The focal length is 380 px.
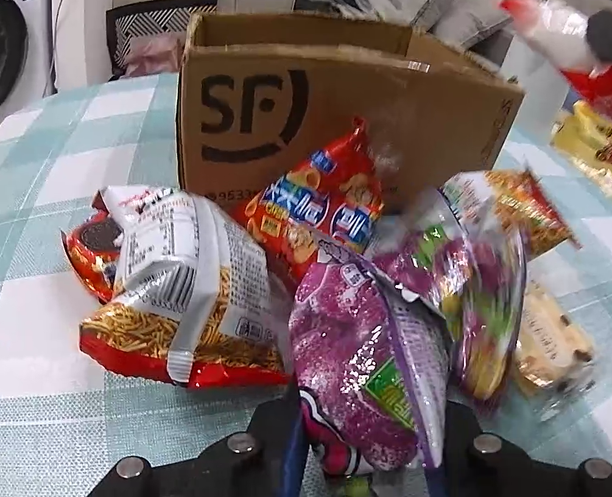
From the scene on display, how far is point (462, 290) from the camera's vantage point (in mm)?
121

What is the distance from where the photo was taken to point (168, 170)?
0.316 metres

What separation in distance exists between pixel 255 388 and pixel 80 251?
127 millimetres

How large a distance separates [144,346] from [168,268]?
3.2 centimetres

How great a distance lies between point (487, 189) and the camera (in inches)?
7.78

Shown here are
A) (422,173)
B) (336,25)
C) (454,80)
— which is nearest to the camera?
(454,80)

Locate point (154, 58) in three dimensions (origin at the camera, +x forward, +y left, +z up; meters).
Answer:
(1.842, 0.903, 1.085)

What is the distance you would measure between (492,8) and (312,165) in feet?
7.073

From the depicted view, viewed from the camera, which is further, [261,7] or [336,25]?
[261,7]

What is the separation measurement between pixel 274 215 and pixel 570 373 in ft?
0.662

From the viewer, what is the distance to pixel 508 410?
0.172 metres

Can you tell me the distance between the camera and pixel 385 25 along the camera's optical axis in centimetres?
34.7

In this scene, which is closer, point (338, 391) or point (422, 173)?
point (338, 391)

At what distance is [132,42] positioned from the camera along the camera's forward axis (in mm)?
1813

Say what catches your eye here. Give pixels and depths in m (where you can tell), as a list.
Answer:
- noodle-snack bag (181, 313): 0.141 m
- tabletop (10, 411)
- purple packet (357, 362): 0.091 m

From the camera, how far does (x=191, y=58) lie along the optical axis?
178 millimetres

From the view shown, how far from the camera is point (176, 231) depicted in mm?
152

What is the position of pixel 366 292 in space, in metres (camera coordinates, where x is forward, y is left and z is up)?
(0.100, -0.016, -0.012)
